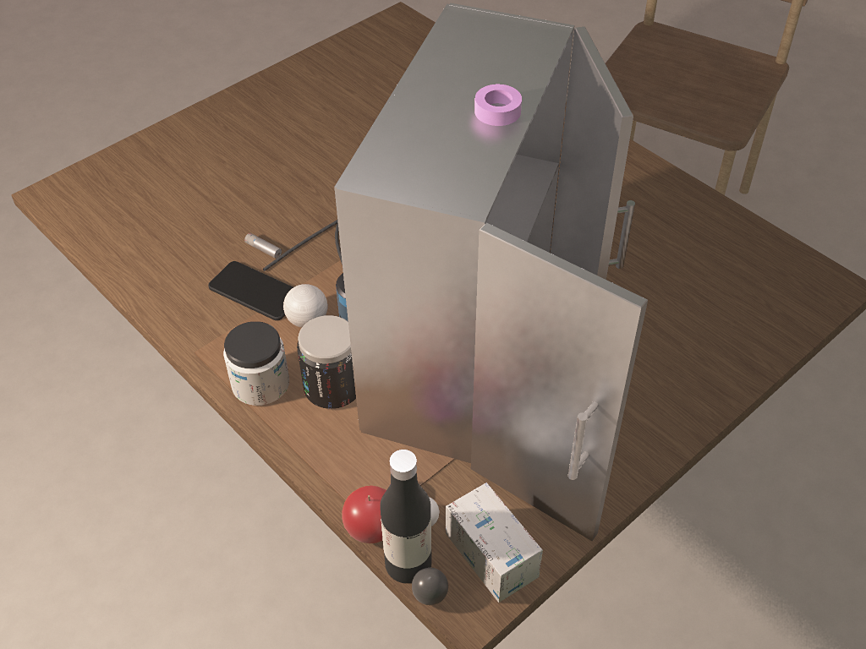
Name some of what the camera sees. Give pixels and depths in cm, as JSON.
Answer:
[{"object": "battery", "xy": [263, 245], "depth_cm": 170.0}]

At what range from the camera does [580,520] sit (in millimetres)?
1332

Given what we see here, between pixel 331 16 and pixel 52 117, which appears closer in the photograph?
pixel 52 117

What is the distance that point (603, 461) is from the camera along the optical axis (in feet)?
4.00

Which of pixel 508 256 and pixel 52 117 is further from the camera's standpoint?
pixel 52 117

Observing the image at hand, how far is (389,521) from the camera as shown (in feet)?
3.99

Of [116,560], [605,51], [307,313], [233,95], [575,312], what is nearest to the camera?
[575,312]

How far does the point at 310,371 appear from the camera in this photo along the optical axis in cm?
143.6

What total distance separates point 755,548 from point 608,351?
4.766ft

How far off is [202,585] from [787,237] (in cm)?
142.8

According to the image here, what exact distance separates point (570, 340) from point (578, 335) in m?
0.02

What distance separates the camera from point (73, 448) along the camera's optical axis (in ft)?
8.34

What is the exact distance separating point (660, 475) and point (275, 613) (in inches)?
44.63

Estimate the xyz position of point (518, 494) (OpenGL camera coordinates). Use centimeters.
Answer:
(11.4, -22.7, -138.7)

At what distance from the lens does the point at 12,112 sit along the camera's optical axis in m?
3.43

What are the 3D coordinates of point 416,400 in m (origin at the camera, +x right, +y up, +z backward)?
(-0.022, -0.099, -1.367)

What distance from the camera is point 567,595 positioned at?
2273 mm

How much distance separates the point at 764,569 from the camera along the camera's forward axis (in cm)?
231.1
